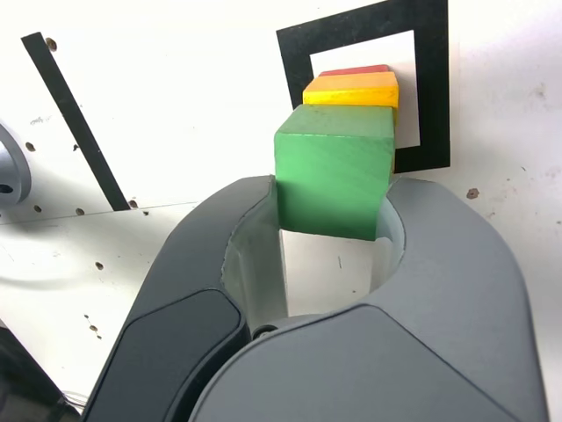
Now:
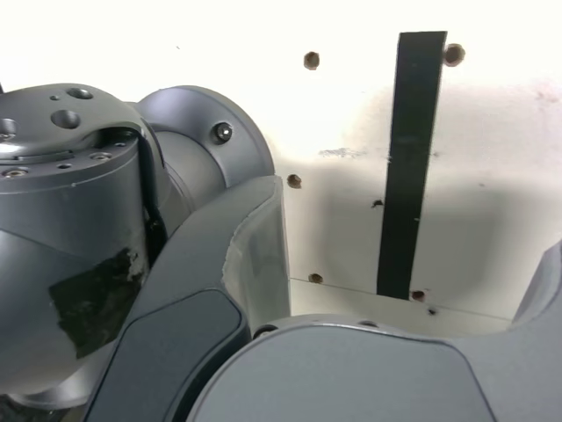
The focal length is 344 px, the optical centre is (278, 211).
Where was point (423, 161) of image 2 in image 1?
[78, 112]
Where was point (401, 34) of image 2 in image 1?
[21, 38]
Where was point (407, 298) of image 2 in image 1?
[129, 208]
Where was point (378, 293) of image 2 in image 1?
[114, 210]
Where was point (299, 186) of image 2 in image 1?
[34, 149]
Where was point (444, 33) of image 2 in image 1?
[40, 33]
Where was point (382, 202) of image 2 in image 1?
[77, 145]
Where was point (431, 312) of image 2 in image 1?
[145, 213]
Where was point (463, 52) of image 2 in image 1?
[54, 42]
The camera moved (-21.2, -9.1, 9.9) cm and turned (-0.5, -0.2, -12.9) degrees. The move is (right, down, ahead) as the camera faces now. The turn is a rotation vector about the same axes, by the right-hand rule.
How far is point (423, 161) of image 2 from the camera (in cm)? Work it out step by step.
Match in image 1: (78, 112)
Lens distortion: small
With the camera's turn undone = (78, 112) rotated by (0.5, 0.2, 12.9) degrees = (106, 67)
Shift in x = 106 − 423 = -317 px
Pixels from centre = 106 − 278 = -172 px
Depth = (focal length × move right − pixels from centre × move ahead) ÷ shift = (344 × (-21.2) − (-172) × 9.9) ÷ (-317) = (-7292.8 − (-1702.8)) ÷ (-317) = -5590 ÷ (-317) = 17.6 cm
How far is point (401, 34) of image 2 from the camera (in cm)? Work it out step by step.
Match in image 1: (21, 38)
Lens distortion: small
With the camera's turn undone = (21, 38) rotated by (0.5, 0.2, 12.9) degrees = (67, -18)
Shift in x = 67 − 401 = -334 px
Pixels from centre = 67 − 278 = -211 px
Depth = (focal length × move right − pixels from centre × move ahead) ÷ shift = (344 × (-21.2) − (-211) × 9.9) ÷ (-334) = (-7292.8 − (-2088.9)) ÷ (-334) = -5203.9 ÷ (-334) = 15.6 cm
